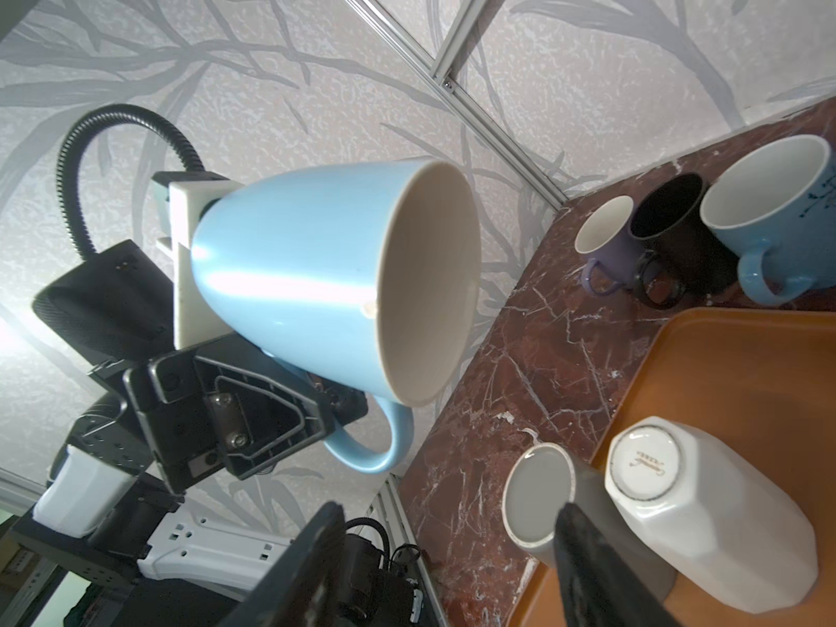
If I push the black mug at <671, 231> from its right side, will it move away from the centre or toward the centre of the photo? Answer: toward the centre
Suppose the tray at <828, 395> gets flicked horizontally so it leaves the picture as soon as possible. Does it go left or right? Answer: right
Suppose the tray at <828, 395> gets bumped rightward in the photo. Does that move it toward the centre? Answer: no
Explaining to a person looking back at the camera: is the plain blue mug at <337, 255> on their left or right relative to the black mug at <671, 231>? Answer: right
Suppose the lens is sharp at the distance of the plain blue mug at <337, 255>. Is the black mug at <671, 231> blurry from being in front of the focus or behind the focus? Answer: behind the focus
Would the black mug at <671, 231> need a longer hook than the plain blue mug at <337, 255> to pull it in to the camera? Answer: yes
